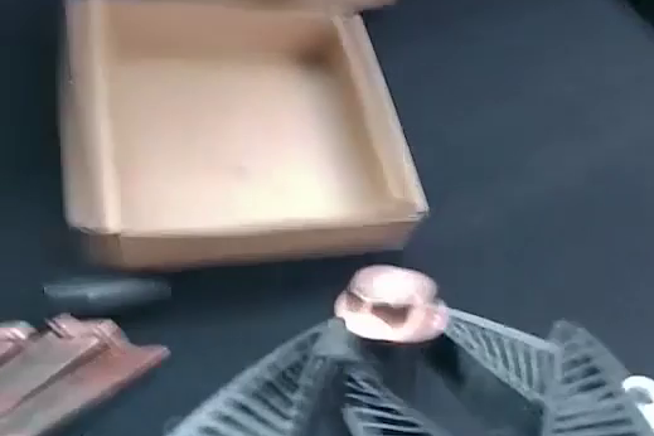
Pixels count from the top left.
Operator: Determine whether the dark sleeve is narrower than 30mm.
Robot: yes
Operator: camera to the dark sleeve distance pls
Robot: 250mm
